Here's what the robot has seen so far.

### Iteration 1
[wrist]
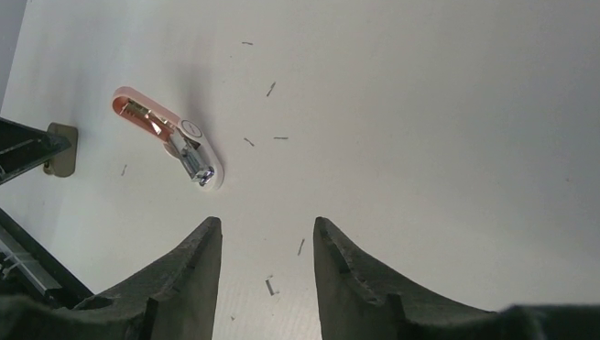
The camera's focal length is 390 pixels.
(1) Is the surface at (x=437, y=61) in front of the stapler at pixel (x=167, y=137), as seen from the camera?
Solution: yep
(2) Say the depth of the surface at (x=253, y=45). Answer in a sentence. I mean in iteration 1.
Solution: The depth at the surface at (x=253, y=45) is 0.322m.

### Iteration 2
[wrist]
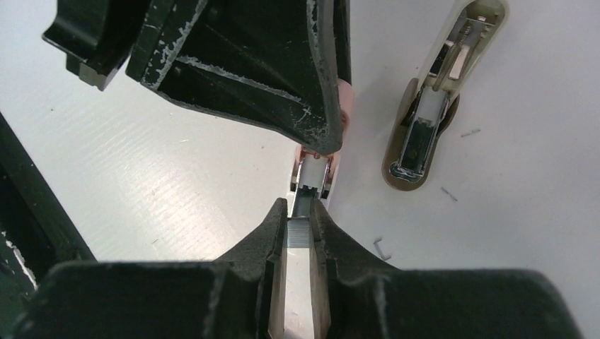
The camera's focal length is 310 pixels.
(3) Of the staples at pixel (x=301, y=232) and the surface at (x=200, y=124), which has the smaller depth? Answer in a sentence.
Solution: Weighing the staples at pixel (x=301, y=232) against the surface at (x=200, y=124) for camera distance, the nearer is the staples at pixel (x=301, y=232).
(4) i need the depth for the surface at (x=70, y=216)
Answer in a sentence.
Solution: Seen from the camera, the surface at (x=70, y=216) lies at a depth of 0.203m.
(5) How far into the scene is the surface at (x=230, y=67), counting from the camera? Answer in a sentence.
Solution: The camera is separated from the surface at (x=230, y=67) by 0.093m.

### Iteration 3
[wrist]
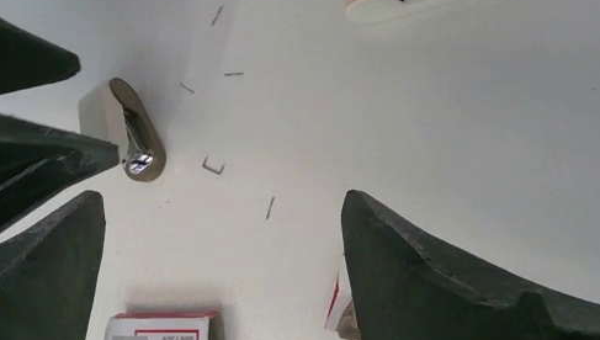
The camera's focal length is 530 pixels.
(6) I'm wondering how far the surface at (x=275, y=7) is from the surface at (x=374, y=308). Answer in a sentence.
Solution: The surface at (x=374, y=308) and the surface at (x=275, y=7) are 0.219m apart.
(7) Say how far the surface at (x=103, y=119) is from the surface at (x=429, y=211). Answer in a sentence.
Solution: From the surface at (x=103, y=119) to the surface at (x=429, y=211) it is 0.184m.
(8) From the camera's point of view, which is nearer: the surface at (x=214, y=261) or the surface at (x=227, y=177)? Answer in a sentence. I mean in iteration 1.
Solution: Weighing the surface at (x=214, y=261) against the surface at (x=227, y=177) for camera distance, the nearer is the surface at (x=214, y=261).
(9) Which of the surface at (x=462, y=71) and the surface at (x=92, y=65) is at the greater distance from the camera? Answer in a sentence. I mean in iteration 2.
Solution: When the surface at (x=462, y=71) and the surface at (x=92, y=65) are compared by camera distance, the farther is the surface at (x=462, y=71).
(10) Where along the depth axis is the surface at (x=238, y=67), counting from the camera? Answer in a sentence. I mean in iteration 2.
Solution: The range from the camera to the surface at (x=238, y=67) is 0.095m.
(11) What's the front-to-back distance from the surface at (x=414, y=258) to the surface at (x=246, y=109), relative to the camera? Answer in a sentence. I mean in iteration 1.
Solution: With the surface at (x=414, y=258) set to zero depth, the surface at (x=246, y=109) sits at 0.087m.
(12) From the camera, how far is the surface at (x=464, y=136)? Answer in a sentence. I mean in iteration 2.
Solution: Relative to the camera, the surface at (x=464, y=136) sits at a depth of 0.191m.
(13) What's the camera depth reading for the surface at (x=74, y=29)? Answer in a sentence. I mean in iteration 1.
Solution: The image puts the surface at (x=74, y=29) at a depth of 0.503m.
